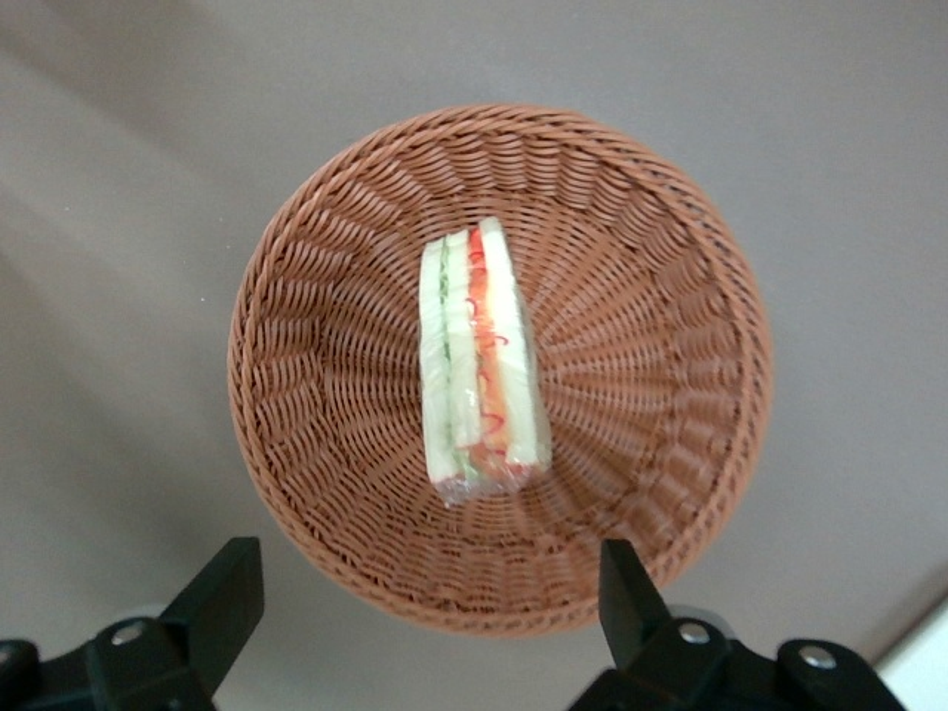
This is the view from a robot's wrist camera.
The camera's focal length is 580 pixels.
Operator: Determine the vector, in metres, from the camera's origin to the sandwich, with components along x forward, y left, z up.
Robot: [0.256, -0.001, 0.000]
